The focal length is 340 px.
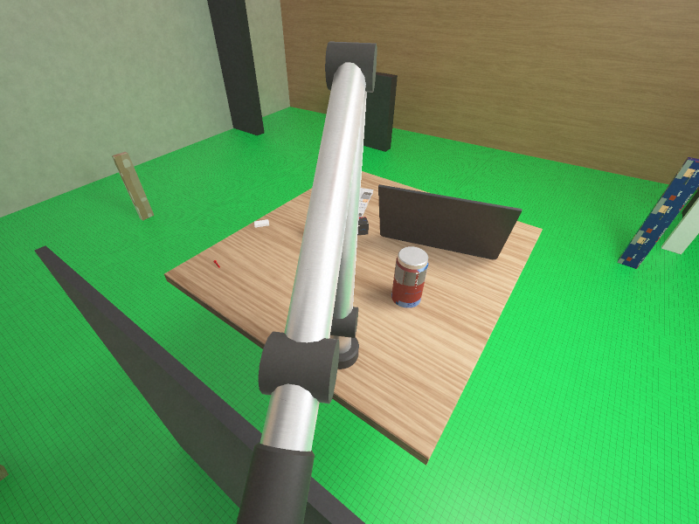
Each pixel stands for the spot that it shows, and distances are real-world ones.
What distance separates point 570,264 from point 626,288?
12.06 inches

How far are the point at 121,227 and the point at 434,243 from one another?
2.307 metres

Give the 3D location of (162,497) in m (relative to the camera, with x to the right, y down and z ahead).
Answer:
(-0.636, 0.800, 1.146)

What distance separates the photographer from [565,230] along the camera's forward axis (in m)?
2.403

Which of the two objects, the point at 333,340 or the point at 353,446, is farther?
the point at 353,446

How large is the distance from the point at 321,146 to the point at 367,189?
87.5cm

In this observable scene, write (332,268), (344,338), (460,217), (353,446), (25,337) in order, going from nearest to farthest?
1. (332,268)
2. (344,338)
3. (460,217)
4. (353,446)
5. (25,337)

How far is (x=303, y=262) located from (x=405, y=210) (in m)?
0.620

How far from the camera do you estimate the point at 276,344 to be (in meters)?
0.314

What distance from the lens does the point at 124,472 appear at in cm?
120.1

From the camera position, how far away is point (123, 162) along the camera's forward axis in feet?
7.152

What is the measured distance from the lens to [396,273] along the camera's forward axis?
78.6 cm

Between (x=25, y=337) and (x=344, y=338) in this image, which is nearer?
(x=344, y=338)

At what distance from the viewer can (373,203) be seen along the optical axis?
4.001 ft

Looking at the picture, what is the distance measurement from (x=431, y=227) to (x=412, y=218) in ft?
0.191

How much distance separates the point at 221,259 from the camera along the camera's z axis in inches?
37.97

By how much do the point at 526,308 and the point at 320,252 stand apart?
1.798 metres

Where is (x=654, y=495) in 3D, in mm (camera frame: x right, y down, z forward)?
(1054, 809, 1169)

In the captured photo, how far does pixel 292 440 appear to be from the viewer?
0.284m

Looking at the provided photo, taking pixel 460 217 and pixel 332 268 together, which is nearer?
pixel 332 268

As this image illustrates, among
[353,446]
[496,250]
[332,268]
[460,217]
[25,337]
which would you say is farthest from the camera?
[25,337]

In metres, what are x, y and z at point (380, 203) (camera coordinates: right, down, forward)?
(0.085, -0.160, 0.930)

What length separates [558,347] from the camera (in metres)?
1.639
